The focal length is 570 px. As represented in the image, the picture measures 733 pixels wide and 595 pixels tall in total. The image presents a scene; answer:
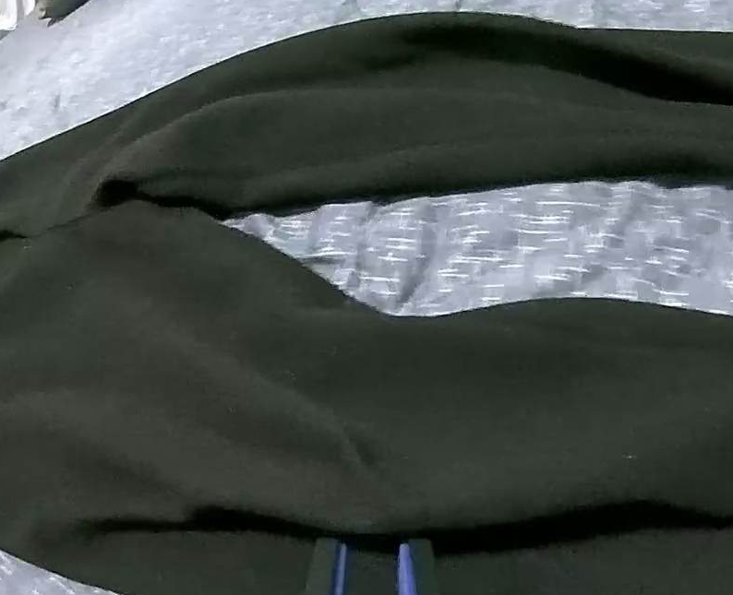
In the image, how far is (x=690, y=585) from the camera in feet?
0.407

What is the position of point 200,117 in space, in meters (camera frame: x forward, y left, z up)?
(0.314, 0.096, 0.109)

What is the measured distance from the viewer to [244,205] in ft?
1.006

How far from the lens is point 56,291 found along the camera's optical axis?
0.970ft

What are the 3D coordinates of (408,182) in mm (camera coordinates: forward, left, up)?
(286, -21, 59)

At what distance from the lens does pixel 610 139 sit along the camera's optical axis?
256mm

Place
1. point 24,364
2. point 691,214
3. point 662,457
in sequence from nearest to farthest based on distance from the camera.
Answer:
1. point 662,457
2. point 691,214
3. point 24,364

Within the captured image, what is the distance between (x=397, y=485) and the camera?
0.167 m

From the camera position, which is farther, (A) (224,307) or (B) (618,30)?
(B) (618,30)

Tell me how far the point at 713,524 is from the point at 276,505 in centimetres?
14.1

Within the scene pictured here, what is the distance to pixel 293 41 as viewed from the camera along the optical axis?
13.44 inches

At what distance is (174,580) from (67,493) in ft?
0.233

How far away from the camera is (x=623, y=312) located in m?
0.189

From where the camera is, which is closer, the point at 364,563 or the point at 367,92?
the point at 364,563

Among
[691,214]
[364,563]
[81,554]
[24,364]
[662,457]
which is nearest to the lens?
[662,457]

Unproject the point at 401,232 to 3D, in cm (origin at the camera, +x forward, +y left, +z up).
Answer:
(27.7, -1.7, 3.2)

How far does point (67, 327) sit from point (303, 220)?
0.457 feet

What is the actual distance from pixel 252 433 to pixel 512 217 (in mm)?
154

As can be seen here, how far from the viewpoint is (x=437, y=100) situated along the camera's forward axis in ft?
0.965

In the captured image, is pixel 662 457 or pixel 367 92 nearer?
pixel 662 457

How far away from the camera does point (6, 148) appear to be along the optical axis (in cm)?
54.0

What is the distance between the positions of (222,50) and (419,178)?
0.991 feet

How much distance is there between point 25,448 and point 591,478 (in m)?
0.250
